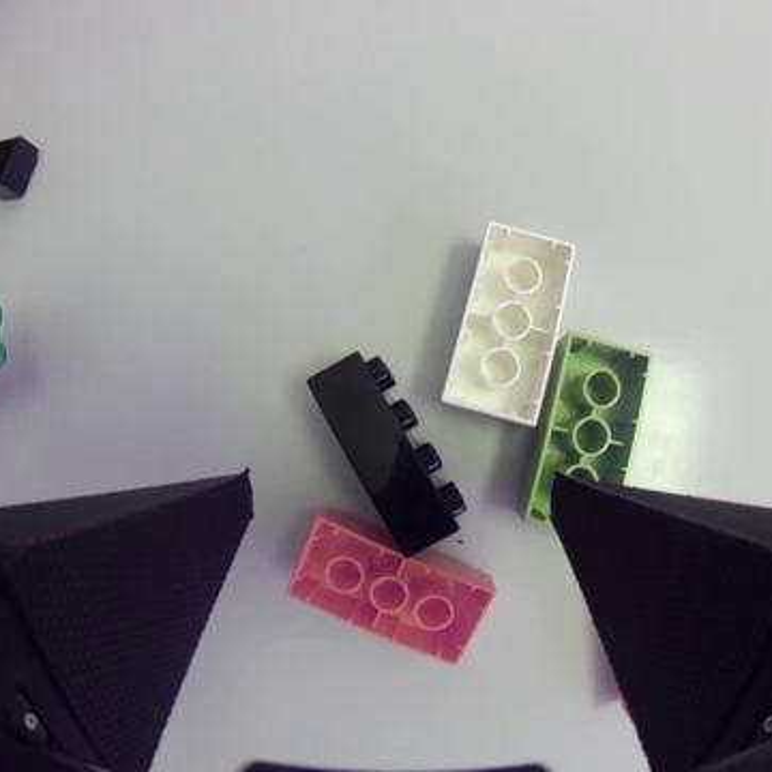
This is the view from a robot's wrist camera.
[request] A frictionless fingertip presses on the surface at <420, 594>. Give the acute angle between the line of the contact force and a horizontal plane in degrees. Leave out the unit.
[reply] 84
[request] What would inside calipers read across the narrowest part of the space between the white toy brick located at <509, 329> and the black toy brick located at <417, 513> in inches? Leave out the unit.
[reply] 0.4
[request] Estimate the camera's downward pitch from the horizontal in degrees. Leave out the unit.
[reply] 81
